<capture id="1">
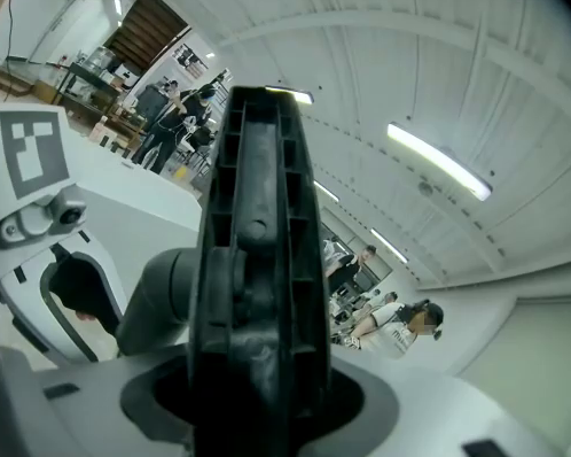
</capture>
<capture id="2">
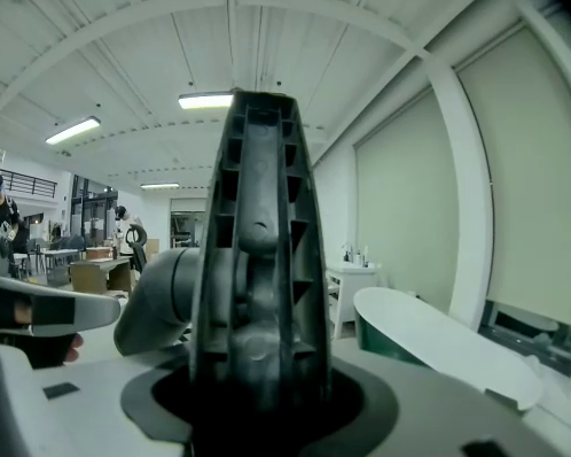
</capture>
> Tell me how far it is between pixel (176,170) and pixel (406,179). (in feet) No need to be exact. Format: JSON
{"value_ft": 16}
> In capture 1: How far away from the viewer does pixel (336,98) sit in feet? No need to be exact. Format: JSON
{"value_ft": 8}
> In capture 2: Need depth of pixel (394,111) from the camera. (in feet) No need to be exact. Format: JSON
{"value_ft": 6}
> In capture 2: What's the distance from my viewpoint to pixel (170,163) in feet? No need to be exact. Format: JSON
{"value_ft": 12}
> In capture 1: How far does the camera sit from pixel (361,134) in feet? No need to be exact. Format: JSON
{"value_ft": 9}
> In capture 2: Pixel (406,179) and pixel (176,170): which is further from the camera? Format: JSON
{"value": "pixel (176,170)"}
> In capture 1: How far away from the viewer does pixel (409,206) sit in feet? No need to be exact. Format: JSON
{"value_ft": 10}
